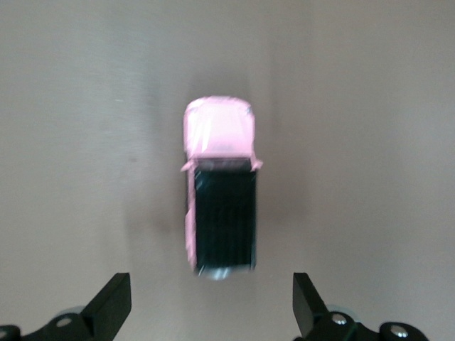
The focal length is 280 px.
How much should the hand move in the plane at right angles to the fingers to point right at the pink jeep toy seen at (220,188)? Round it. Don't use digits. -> zero centimetres to the right; five centimetres up
